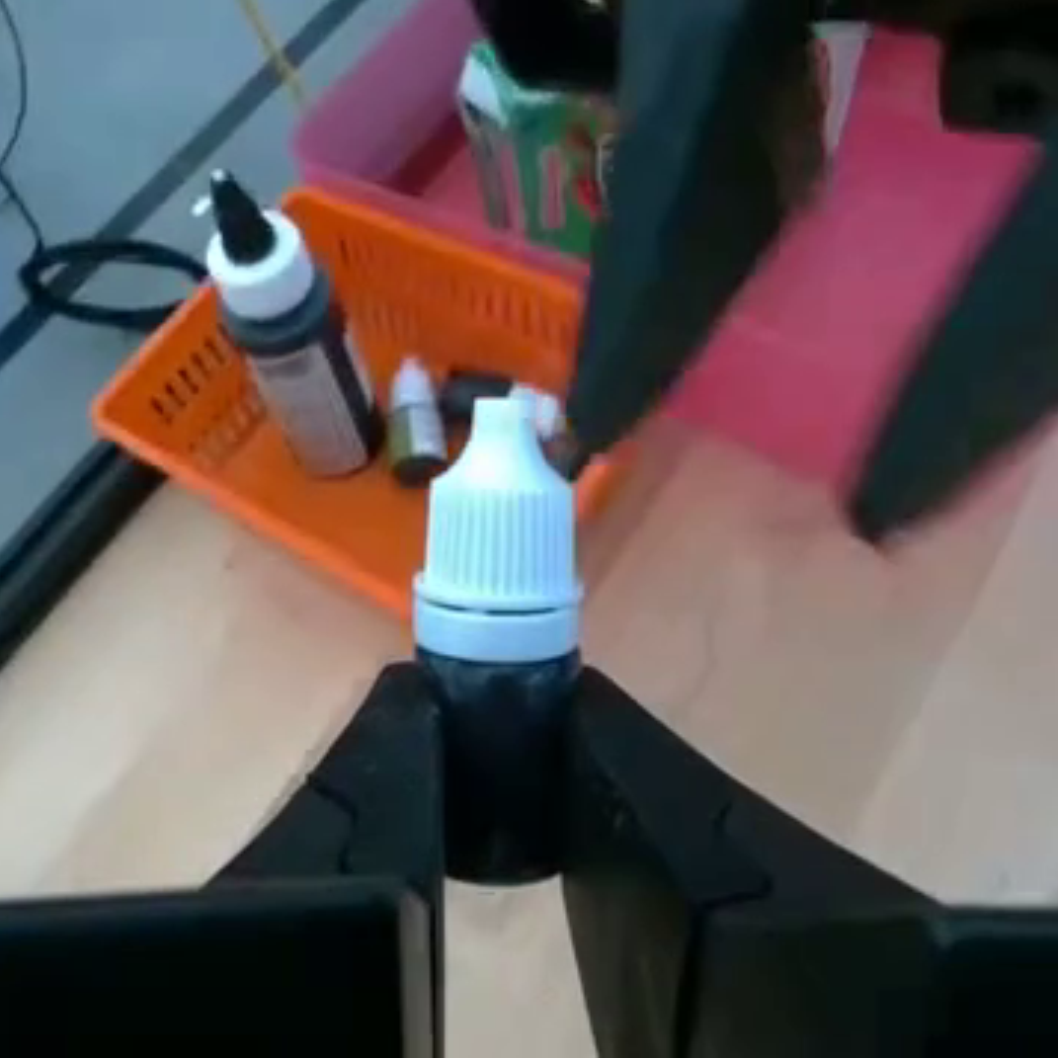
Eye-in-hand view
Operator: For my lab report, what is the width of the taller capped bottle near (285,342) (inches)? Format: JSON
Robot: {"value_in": 1.2}
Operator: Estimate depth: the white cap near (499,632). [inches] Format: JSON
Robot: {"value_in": 3.6}
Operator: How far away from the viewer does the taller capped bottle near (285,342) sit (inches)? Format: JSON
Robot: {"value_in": 10.8}
